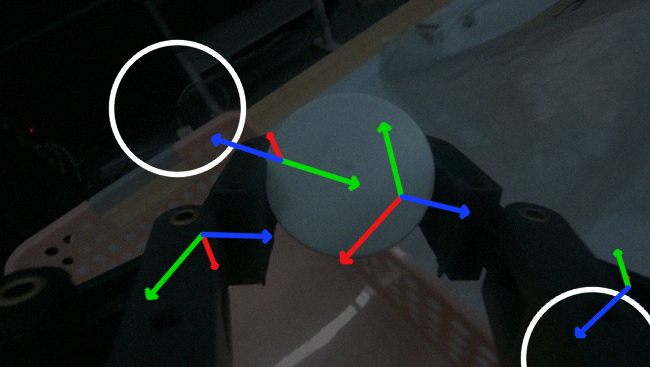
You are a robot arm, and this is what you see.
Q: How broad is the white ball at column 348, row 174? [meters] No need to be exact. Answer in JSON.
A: {"answer_m": 0.05}
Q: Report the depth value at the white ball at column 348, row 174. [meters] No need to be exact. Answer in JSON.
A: {"answer_m": 0.09}
